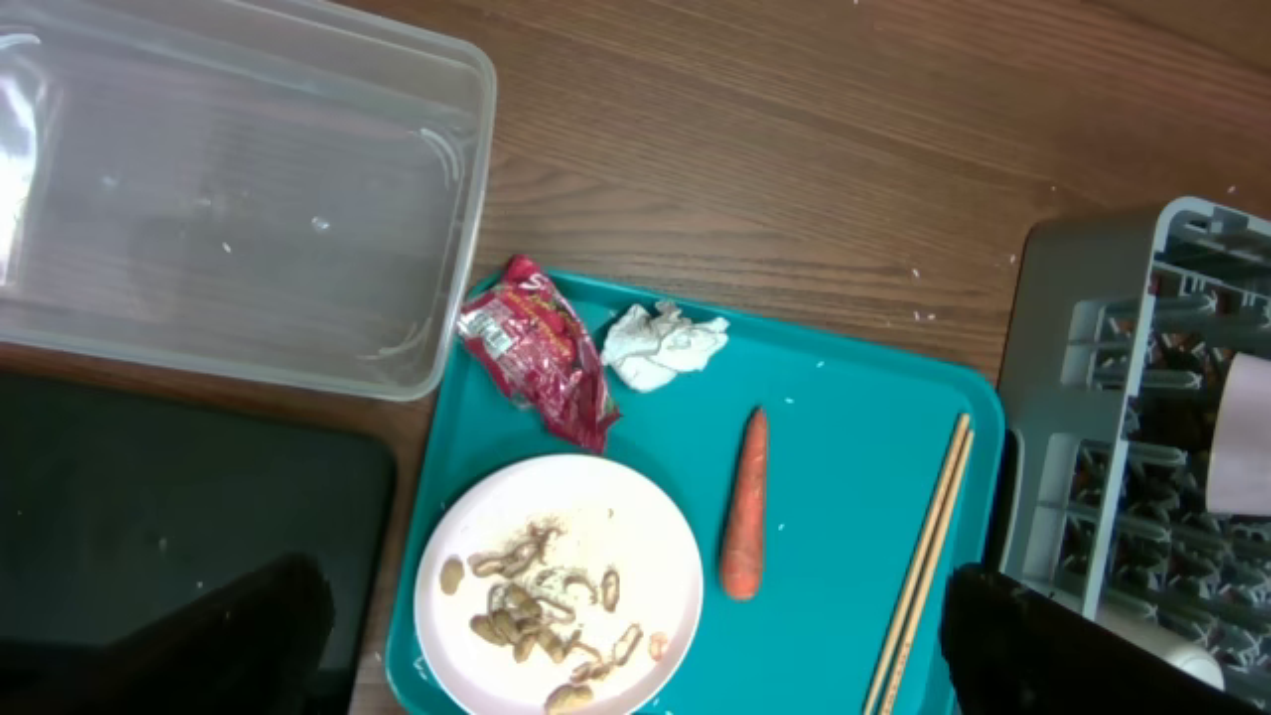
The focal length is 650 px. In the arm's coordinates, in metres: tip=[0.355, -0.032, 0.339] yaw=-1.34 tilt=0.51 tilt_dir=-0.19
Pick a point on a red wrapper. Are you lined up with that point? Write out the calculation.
Red wrapper: pixel (523, 334)
Going straight down, the gripper lands at: (519, 411)
Gap right in the image ~ 0.000 m
Gap up in the image ~ 0.049 m
Image right, in the arm's axes = (cos(yaw), sin(yaw)) = (cos(-1.34), sin(-1.34)) = (0.229, -0.973)
Image up, in the arm's axes = (-sin(yaw), cos(yaw)) = (0.973, 0.229)
Move = gap right * image right + gap up * image up = 0.000 * (0.229, -0.973) + 0.049 * (0.973, 0.229) = (0.048, 0.011) m
Goal = tip + move = (0.355, -0.032) + (0.048, 0.011) = (0.403, -0.021) m
Distance to move = sqrt(0.048**2 + 0.011**2) = 0.049 m
Lined up (within 0.02 m)? 0.049 >= 0.02, so no
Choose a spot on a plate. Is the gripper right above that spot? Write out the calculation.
Plate: pixel (576, 493)
Going straight down, the gripper lands at: (519, 411)
Gap right in the image ~ 0.038 m
Gap up in the image ~ -0.054 m
Image right, in the arm's axes = (cos(yaw), sin(yaw)) = (cos(-1.34), sin(-1.34)) = (0.229, -0.973)
Image up, in the arm's axes = (-sin(yaw), cos(yaw)) = (0.973, 0.229)
Move = gap right * image right + gap up * image up = 0.038 * (0.229, -0.973) + (-0.054) * (0.973, 0.229) = (-0.044, -0.049) m
Goal = tip + move = (0.355, -0.032) + (-0.044, -0.049) = (0.311, -0.081) m
Distance to move = sqrt((-0.044)**2 + (-0.049)**2) = 0.066 m
Lined up (within 0.02 m)? 0.066 >= 0.02, so no
